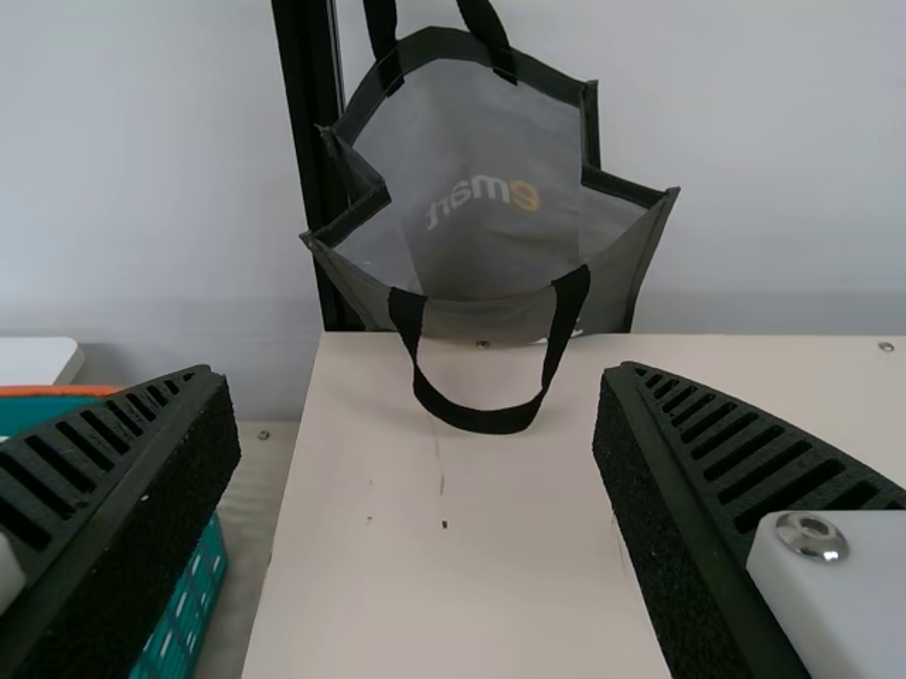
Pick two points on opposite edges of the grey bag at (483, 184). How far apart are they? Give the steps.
Actual span ≈ 26.1 cm
Endpoints: (341, 293), (596, 99)
Span in the image = √((596 - 341)² + (293 - 99)²) = 320 px
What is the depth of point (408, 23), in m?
0.523
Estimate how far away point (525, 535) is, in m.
0.421
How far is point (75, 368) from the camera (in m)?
0.731
